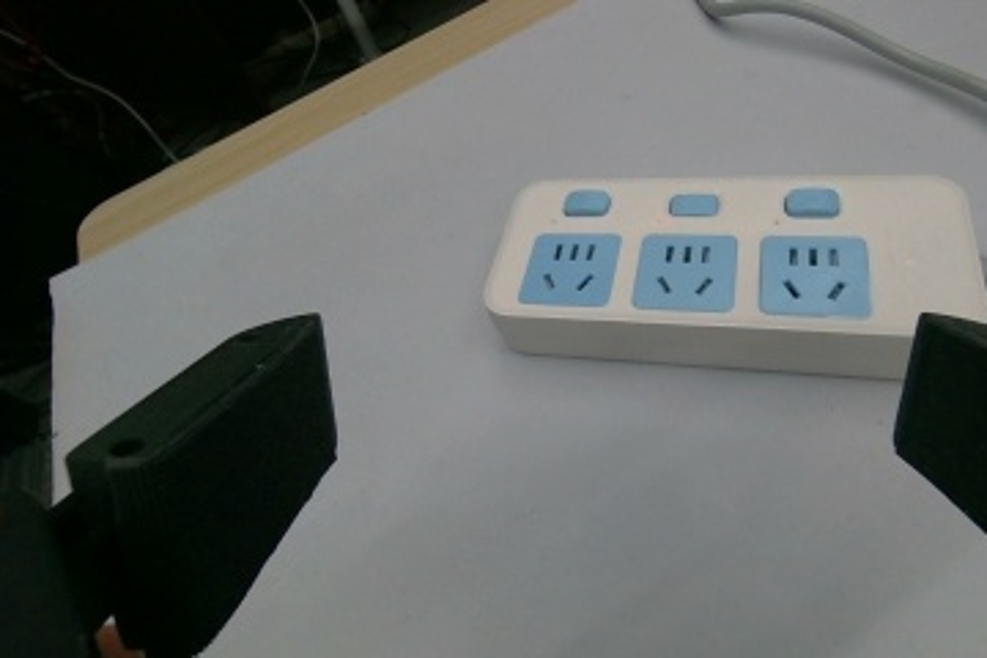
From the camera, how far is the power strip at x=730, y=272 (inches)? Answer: About 8.1 in
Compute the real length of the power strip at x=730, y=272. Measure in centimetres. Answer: About 16.6 cm
